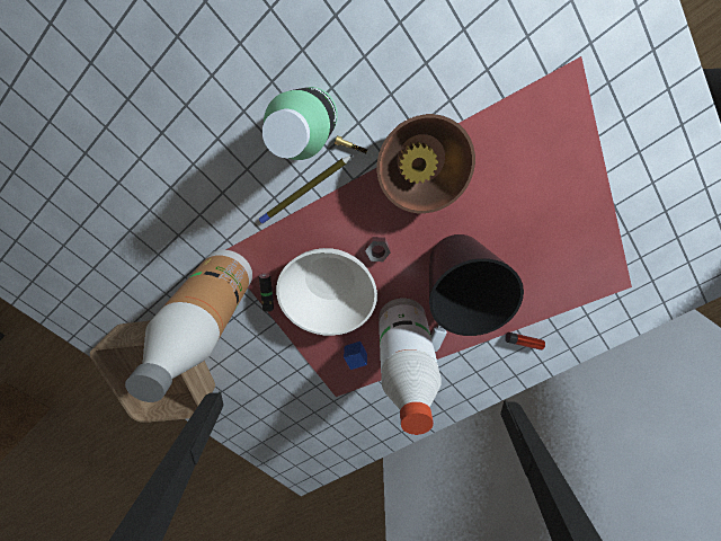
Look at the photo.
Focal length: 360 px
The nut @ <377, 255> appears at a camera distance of 0.424 m.
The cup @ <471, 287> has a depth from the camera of 0.424 m.
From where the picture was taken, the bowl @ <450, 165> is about 0.370 m away.
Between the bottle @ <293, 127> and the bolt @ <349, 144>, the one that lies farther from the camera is the bolt.
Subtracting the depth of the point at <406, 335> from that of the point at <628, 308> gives 0.069 m.
